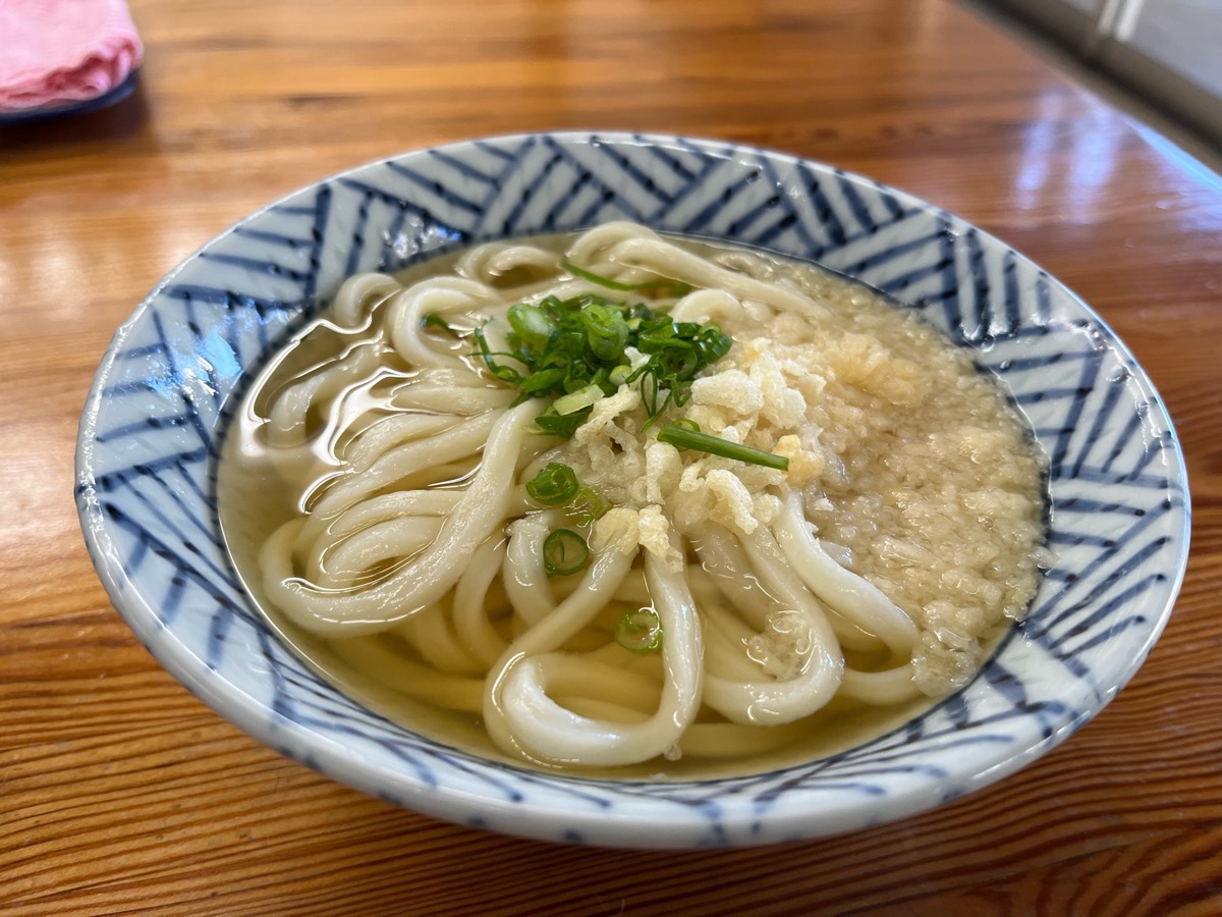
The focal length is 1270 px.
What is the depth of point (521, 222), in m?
0.32
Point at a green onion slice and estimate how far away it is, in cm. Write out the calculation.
Position in the image: (720, 446)
Edge pixels: (659, 432), (788, 465)
Apparent size = √((788 − 659)² + (465 − 432)²) = 133 px
Real size ≈ 2.5 cm
Distance = focal length × real size / apparent size = 1270 × 2.5 / 133 = 23.9 cm
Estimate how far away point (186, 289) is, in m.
0.25
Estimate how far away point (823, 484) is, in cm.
25.7
